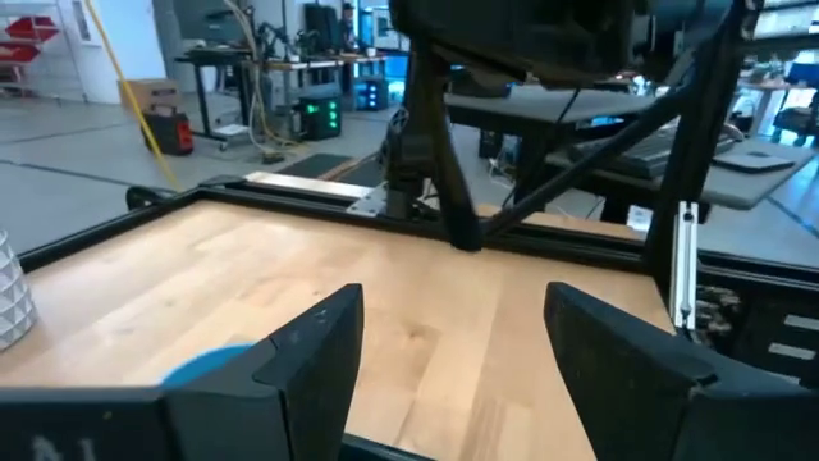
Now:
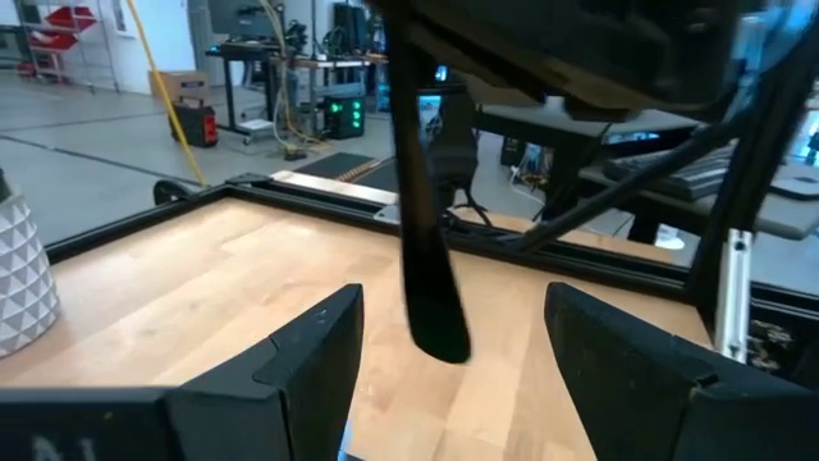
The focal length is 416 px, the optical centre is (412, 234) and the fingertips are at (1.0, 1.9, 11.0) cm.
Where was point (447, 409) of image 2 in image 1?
[417, 381]
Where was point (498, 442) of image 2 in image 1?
[464, 408]
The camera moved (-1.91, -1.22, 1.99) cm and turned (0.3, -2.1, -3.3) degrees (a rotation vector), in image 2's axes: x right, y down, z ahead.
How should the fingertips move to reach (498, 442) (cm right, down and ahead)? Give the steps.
Match in image 1: (464, 408)
Lens distortion: small
Without the rotation = (464, 408) rotated by (-0.3, 2.1, 3.3) degrees = (469, 415)
Shift in x = 469 - 498 = -29 px
Pixels from centre = 469 - 412 = 57 px
Depth = (focal length · move right - pixels from centre · move ahead) / shift = (416 · (-1.91) - 57 · 1.99) / (-29) = (-794.56 - 113.43) / (-29) = -907.99 / (-29) = 31.3 cm
Right of the camera ≈ 6.5 cm
Down from the camera ≈ 15.8 cm
Offset = (right, down, depth) - fingertips = (6.5, 15.8, 31.3) - (1.0, 1.9, 11.0) = (5.5, 13.9, 20.3) cm
Between the fingers? no
